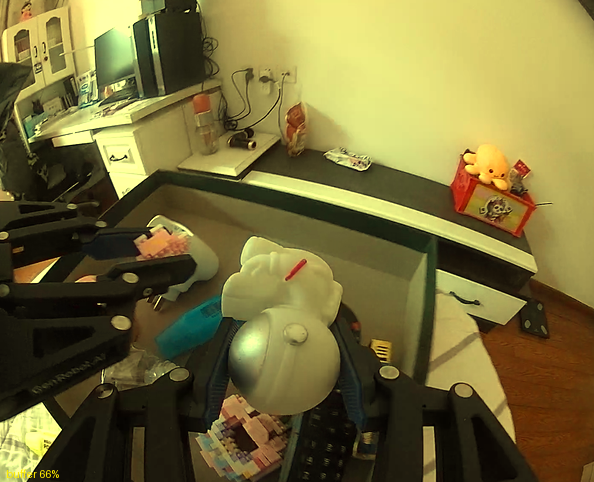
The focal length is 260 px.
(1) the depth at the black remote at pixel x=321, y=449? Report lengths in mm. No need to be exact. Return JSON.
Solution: {"estimate_mm": 105}
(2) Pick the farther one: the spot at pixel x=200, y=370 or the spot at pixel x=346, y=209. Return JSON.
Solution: {"estimate": "spot at pixel x=346, y=209"}
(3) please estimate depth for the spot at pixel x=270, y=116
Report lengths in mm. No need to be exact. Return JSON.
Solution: {"estimate_mm": 1112}
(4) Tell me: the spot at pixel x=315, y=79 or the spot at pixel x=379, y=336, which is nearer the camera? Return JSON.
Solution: {"estimate": "spot at pixel x=379, y=336"}
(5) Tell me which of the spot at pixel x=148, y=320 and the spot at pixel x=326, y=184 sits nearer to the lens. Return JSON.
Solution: {"estimate": "spot at pixel x=148, y=320"}
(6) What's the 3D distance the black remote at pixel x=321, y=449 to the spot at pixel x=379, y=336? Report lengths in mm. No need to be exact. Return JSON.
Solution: {"estimate_mm": 99}
